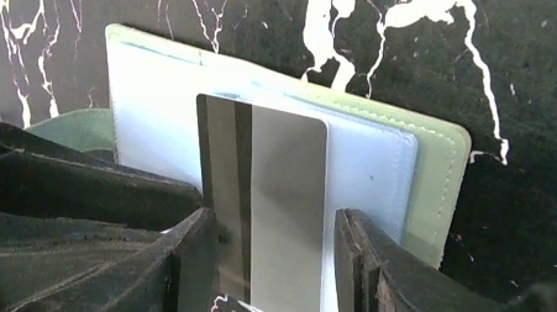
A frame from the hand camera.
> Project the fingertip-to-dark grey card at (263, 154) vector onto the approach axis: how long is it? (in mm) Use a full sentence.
In the pointing direction, the distance still to close between the jaws and the dark grey card is 29 mm.
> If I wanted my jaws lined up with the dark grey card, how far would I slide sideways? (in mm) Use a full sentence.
To line the gripper up with the dark grey card, it needs to move 4 mm left.
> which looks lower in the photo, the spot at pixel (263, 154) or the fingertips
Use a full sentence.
In the photo, the fingertips appear lower than the spot at pixel (263, 154).
